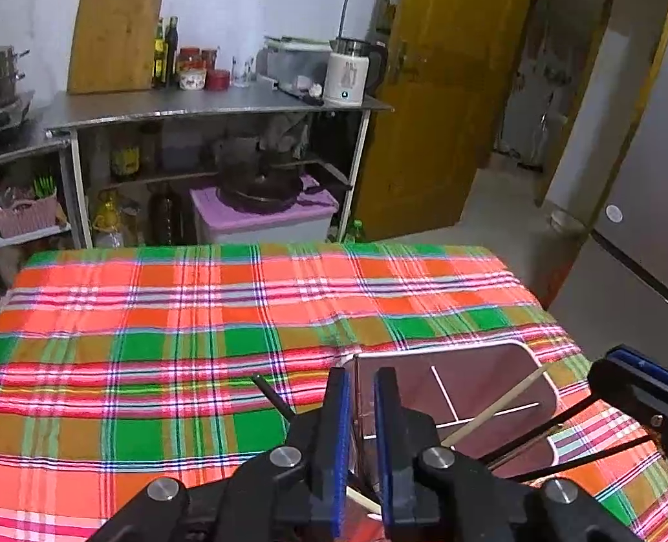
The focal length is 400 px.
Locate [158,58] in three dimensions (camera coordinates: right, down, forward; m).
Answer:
(-0.665, -0.780, 1.216)

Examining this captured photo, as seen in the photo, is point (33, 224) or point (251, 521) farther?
point (33, 224)

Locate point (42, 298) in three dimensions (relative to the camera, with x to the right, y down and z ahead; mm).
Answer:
(-374, 33, 407)

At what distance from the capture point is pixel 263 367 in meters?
0.379

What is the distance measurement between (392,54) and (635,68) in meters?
2.008

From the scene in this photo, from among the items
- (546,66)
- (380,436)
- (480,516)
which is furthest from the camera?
(546,66)

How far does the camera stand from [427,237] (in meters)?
2.131

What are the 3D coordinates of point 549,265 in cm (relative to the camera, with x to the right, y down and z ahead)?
(129.9, -3.4, 215.1)

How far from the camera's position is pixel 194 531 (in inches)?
2.46

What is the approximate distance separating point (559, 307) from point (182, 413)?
4.316 ft

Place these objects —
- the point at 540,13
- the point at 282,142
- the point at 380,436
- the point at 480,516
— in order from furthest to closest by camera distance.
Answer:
the point at 540,13 > the point at 282,142 > the point at 380,436 > the point at 480,516

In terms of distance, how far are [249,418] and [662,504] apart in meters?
0.464

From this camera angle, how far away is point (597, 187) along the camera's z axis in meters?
2.443

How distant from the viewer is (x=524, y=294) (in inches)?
22.54

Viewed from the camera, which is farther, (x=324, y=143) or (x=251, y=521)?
(x=324, y=143)

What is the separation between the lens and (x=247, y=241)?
140.8cm

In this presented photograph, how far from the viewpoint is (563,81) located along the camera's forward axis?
3147 mm

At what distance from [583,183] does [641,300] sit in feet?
6.556

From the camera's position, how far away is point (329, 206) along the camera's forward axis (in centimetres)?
154.6

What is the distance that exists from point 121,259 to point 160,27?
1162mm

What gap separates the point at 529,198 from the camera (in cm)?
300.5

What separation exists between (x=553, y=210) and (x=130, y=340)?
3.087 meters
